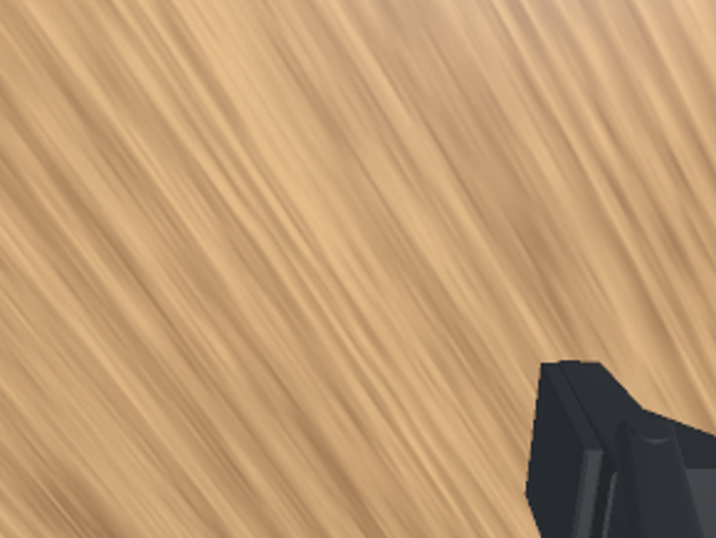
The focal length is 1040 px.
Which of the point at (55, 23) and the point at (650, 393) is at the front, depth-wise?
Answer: The point at (55, 23).
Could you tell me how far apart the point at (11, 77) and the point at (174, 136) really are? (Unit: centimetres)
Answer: About 3.7 centimetres.
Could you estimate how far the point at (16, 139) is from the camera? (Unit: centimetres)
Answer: About 22.0 centimetres.
